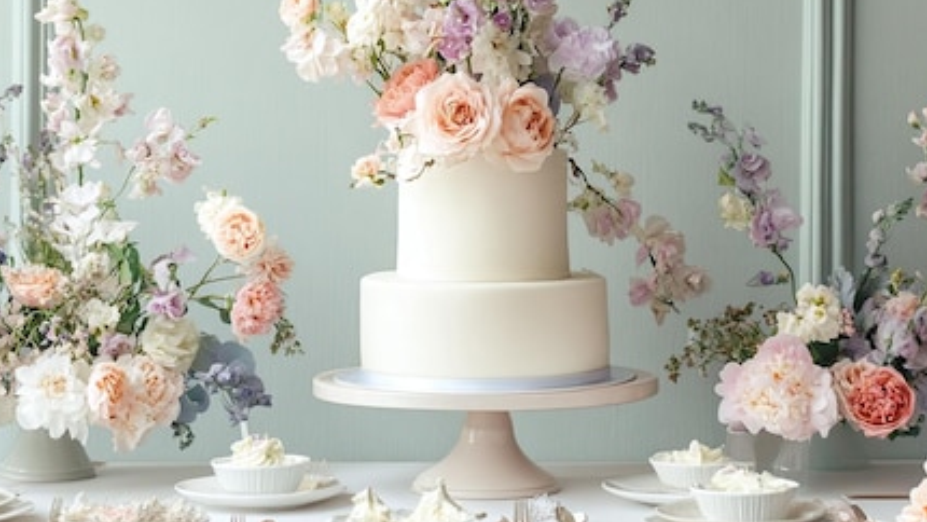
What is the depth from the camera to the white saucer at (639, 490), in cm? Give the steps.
Edge pixels: (600, 484), (688, 495)
Physical size across the line of sight ≈ 10.8 cm
Apparent size = √((688 − 600)² + (495 − 484)²) = 89 px
Focal length ≈ 1820 px
Depth = focal length × physical size ÷ apparent size = 1820 × 10.8 ÷ 89 = 220.9 cm
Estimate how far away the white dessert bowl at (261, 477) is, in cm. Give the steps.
Edge pixels: (212, 474), (310, 469)
Physical size across the line of sight ≈ 11.7 cm
Apparent size = √((310 − 212)² + (474 − 469)²) = 98 px
Depth = focal length × physical size ÷ apparent size = 1820 × 11.7 ÷ 98 = 217.3 cm
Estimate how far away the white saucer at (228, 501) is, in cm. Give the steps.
Edge pixels: (174, 491), (346, 492)
Physical size across the line of sight ≈ 20.6 cm
Apparent size = √((346 − 174)² + (492 − 491)²) = 172 px
Depth = focal length × physical size ÷ apparent size = 1820 × 20.6 ÷ 172 = 218.0 cm
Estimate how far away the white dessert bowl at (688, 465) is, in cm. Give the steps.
Edge pixels: (657, 479), (722, 448)
Physical size across the line of sight ≈ 8.7 cm
Apparent size = √((722 − 657)² + (479 − 448)²) = 72 px
Depth = focal length × physical size ÷ apparent size = 1820 × 8.7 ÷ 72 = 219.9 cm
